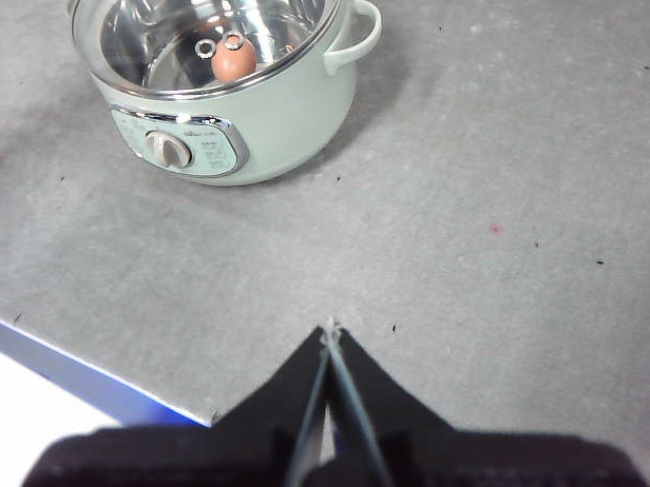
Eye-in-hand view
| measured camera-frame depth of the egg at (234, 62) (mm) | 437 |
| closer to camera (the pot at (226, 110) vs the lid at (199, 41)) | pot |
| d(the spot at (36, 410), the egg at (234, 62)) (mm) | 344 |
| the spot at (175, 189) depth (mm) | 493 |
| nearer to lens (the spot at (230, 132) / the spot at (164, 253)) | spot at (230, 132) |
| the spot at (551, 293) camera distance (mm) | 395 |
